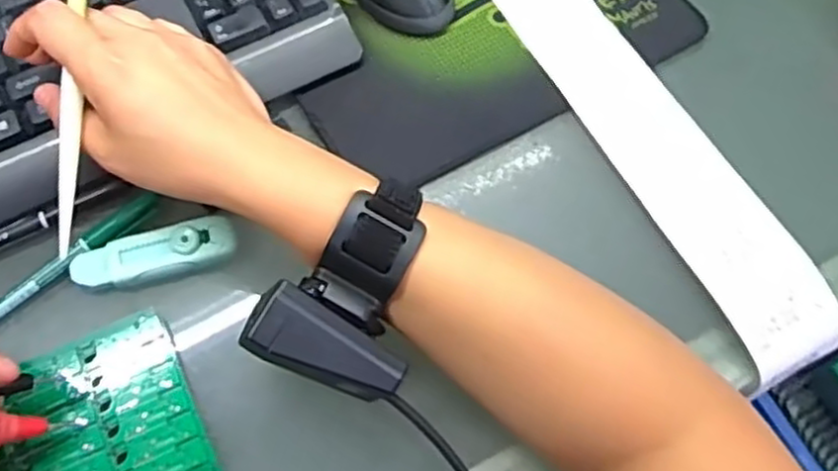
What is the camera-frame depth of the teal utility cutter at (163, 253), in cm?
38.8
